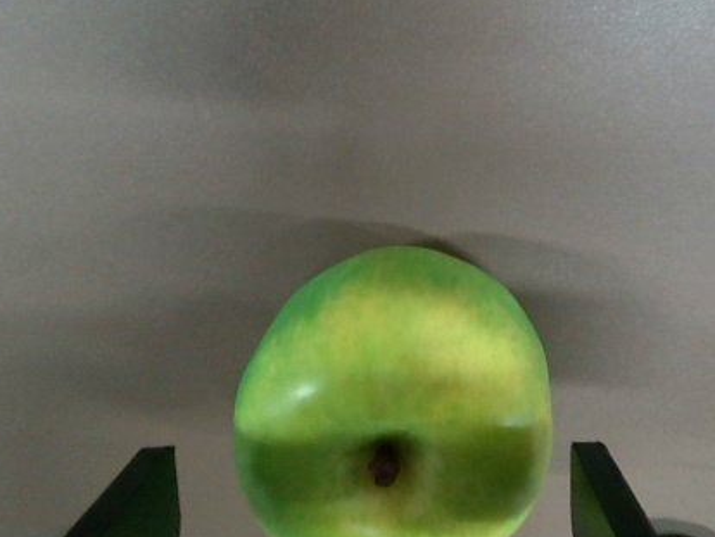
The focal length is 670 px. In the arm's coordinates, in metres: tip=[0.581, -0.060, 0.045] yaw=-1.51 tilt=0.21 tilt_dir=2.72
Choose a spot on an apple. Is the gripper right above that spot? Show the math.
Apple: pixel (392, 410)
Going straight down, the gripper lands at: (374, 456)
Offset right in the picture ≈ 0.006 m
Offset up in the picture ≈ 0.022 m
Picture right, in the arm's axes = (cos(yaw), sin(yaw)) = (cos(-1.51), sin(-1.51)) = (0.061, -0.998)
Picture up, in the arm's axes = (-sin(yaw), cos(yaw)) = (0.998, 0.061)
Move = offset right * picture right + offset up * picture up = 0.006 * (0.061, -0.998) + 0.022 * (0.998, 0.061) = (0.022, -0.005) m
Goal = tip + move = (0.581, -0.060) + (0.022, -0.005) = (0.603, -0.065) m
Distance to move = sqrt(0.022^2 + (-0.005)^2) = 0.023 m
Lined up (within 0.02 m)? 0.023 >= 0.02, so no
